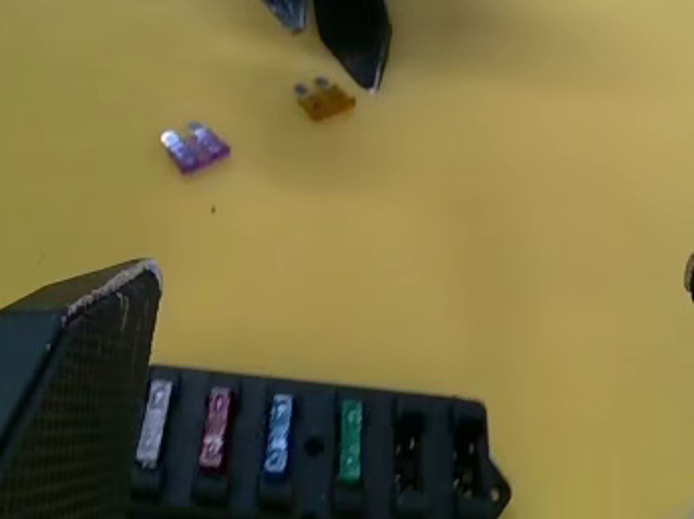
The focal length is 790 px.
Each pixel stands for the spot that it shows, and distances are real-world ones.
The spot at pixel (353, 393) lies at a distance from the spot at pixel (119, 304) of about 124 mm.
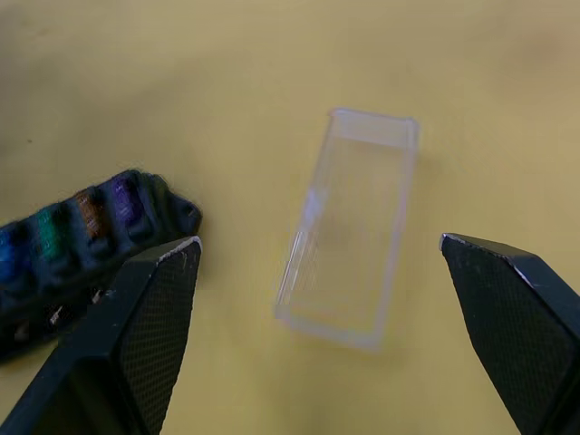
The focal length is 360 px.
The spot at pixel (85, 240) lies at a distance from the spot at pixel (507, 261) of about 148 mm.
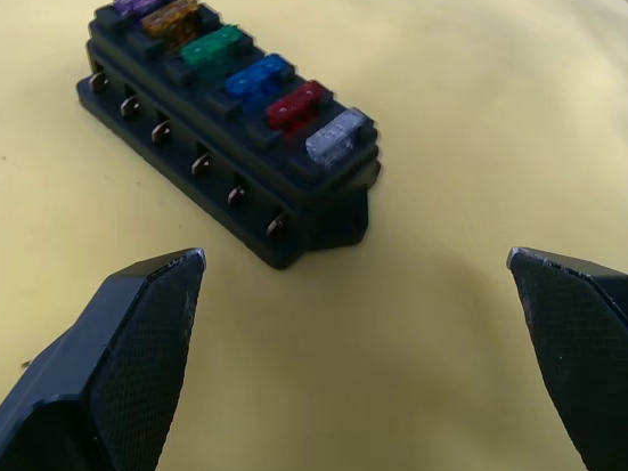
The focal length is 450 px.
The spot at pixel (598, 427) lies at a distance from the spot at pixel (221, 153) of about 106 mm.
